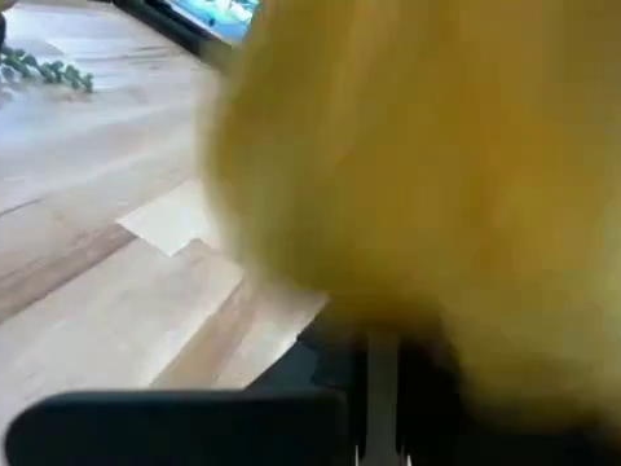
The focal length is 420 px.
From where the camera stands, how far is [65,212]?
0.273 metres

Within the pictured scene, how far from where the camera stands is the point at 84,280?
9.49 inches

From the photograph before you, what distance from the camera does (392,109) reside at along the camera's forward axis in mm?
57

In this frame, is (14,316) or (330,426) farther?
(14,316)

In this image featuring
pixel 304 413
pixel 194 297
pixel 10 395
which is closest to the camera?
pixel 304 413

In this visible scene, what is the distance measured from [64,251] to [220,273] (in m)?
0.093

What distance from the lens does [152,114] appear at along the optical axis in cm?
42.4

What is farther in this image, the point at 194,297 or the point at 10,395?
the point at 194,297

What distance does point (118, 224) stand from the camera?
286 mm

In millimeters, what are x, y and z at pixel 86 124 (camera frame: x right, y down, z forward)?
(-184, -89, 357)

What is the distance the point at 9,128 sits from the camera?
1.016ft

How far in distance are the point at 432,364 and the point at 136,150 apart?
353 millimetres

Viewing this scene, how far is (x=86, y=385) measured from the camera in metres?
0.197

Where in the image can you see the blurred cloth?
(478, 154)

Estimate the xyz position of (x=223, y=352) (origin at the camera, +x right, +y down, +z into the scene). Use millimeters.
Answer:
(-50, 69, 245)

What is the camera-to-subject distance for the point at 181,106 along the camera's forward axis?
1.537 ft

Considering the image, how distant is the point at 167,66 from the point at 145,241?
33.7 cm

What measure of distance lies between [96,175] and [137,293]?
114 mm
